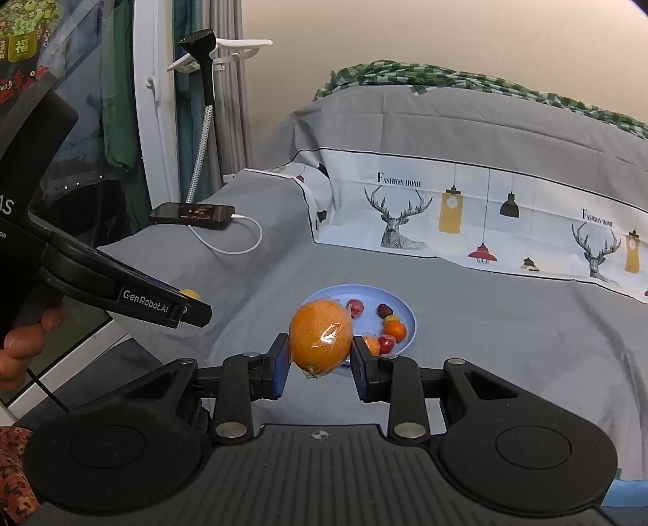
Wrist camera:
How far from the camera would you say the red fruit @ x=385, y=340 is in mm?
445 millimeters
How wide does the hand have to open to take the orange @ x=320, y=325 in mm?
28 millimeters
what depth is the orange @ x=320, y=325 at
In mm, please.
134 millimeters
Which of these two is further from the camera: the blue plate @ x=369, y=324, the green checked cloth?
the green checked cloth
